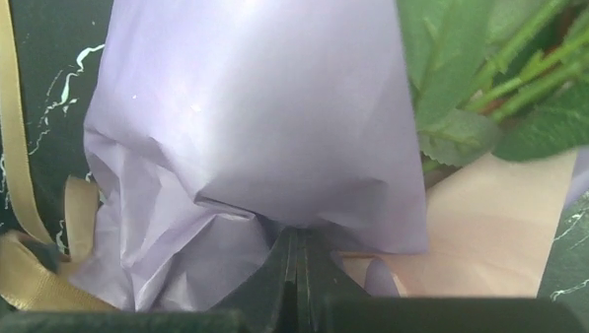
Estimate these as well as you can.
Question: camera distance: the spot at column 218, row 38 less than the spot at column 56, row 137?
Answer: yes

Question: Could you estimate how far the spot at column 465, row 112 is from the camera, in cm? No need to be exact. Write numbers in words.
Answer: twelve centimetres

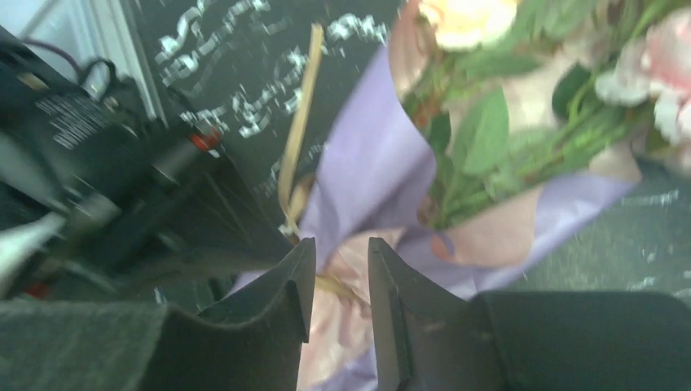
Question: camera distance: the spot at column 469, row 217 less than the spot at column 85, row 32?
Answer: yes

Question: Could you estimate how far the spot at column 250, row 66 is from the camera, in cm? No need to be exact. Write numbers in words.
Answer: thirty-four centimetres

